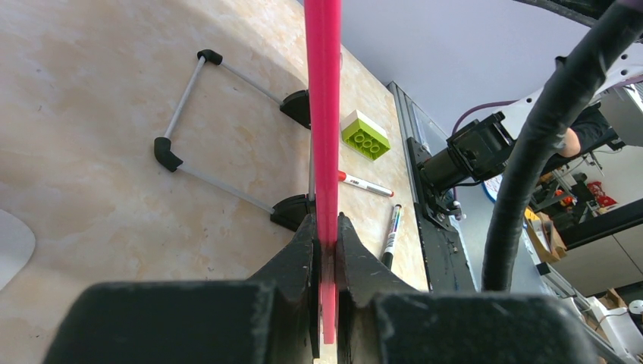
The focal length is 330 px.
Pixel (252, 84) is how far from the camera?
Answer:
Roughly 14.1 in from the viewpoint.
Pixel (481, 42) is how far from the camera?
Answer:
Roughly 28.2 in from the viewpoint.
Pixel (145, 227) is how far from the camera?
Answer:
Roughly 7.7 in from the viewpoint.
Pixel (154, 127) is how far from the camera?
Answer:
Roughly 9.4 in from the viewpoint.
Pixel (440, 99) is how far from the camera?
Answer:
Roughly 32.2 in from the viewpoint.
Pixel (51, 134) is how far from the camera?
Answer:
Roughly 7.3 in from the viewpoint.
